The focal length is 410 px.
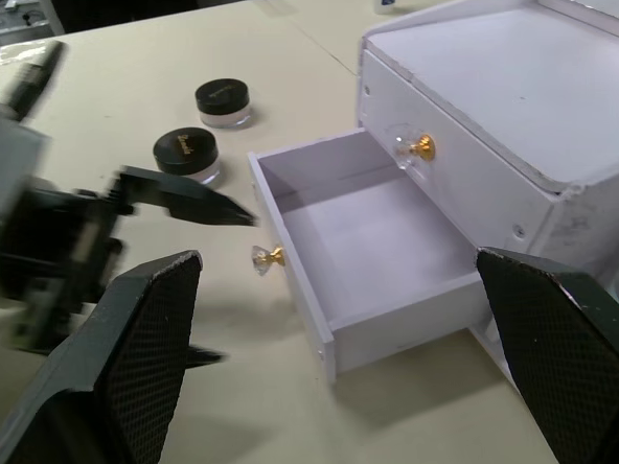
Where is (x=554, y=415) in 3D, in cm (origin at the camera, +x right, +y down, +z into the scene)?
(4.4, 3.3, 7.5)

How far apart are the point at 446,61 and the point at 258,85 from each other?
287mm

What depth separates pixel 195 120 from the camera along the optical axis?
40.9 centimetres

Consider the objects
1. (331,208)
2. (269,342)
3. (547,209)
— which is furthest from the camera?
(331,208)

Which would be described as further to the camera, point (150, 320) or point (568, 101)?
point (568, 101)

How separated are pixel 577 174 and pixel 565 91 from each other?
0.064m

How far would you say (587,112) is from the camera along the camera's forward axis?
0.175m

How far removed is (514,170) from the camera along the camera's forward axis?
16.2cm

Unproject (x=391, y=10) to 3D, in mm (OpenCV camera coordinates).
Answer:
(124, -336, 617)

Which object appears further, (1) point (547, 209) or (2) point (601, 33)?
(2) point (601, 33)

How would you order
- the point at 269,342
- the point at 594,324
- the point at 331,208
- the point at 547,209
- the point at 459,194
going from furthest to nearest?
1. the point at 331,208
2. the point at 269,342
3. the point at 459,194
4. the point at 547,209
5. the point at 594,324

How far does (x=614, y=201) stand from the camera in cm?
15.4

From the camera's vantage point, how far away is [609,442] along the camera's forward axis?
6.3cm

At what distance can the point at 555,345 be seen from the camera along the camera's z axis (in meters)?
0.073

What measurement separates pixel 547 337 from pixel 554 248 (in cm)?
10.4

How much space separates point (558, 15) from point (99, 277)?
0.994 ft

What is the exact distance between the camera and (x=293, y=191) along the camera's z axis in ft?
0.982

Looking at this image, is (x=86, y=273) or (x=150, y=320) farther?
(x=86, y=273)

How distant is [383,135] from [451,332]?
12.1 centimetres

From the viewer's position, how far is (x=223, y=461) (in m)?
0.199

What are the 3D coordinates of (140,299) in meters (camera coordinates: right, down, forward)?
(-0.028, 0.011, 0.068)

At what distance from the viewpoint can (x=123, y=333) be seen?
2.43 inches

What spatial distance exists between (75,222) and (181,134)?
0.178 m
